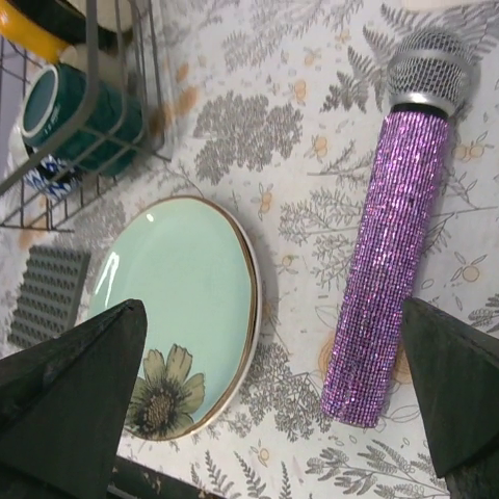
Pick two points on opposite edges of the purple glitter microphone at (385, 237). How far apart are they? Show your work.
Actual size ≈ 22.9 cm
Endpoints: (334, 418), (444, 30)
Apparent size = sqrt((444 - 334)^2 + (418 - 30)^2) = 403 px
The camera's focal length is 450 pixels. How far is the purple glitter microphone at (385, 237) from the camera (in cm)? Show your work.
Distance = focal length * actual size / apparent size = 450 * 22.9 / 403 = 25.6 cm
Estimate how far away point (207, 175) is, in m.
0.413
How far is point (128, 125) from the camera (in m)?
0.414
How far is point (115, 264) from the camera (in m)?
0.437
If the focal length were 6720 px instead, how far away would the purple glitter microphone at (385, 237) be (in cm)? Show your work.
Distance = focal length * actual size / apparent size = 6720 * 22.9 / 403 = 381.9 cm
